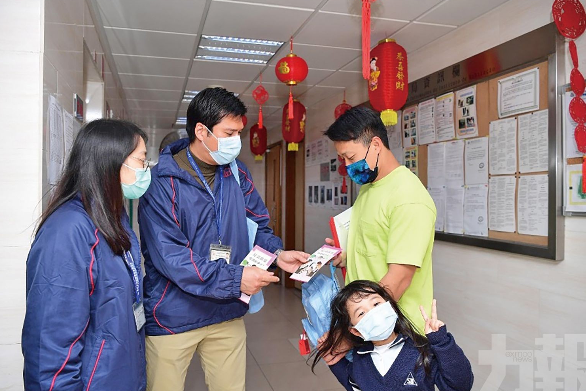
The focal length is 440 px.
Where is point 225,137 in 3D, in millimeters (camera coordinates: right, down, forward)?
(-269, -232, 1747)

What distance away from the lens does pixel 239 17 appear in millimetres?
2905

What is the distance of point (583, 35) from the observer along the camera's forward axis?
2162mm

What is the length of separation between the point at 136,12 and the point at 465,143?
231 cm

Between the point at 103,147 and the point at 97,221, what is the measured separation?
0.68 feet

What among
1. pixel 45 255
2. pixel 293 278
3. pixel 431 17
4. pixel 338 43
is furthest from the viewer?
pixel 338 43

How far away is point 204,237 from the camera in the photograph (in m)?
1.69

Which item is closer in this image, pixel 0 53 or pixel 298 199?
pixel 0 53

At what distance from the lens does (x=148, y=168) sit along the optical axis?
1.39 metres

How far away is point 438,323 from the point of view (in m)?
1.27

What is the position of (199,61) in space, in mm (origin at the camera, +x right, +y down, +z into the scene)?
(-830, -1186, 3886)

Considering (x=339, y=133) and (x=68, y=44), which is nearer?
(x=339, y=133)

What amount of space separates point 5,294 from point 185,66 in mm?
2833

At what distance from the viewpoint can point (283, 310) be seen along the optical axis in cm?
519

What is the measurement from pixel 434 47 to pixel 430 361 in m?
2.61

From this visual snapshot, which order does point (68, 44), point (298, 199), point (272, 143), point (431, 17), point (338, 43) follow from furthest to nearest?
point (272, 143)
point (298, 199)
point (338, 43)
point (431, 17)
point (68, 44)

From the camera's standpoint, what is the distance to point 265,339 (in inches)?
159

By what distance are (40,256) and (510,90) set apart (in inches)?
100

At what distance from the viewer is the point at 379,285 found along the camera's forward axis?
144 cm

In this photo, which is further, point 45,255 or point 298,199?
point 298,199

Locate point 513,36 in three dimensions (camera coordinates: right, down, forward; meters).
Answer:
(1.29, -0.93, 2.57)

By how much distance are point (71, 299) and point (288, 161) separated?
5.72 m

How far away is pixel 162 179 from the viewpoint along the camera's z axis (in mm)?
1632
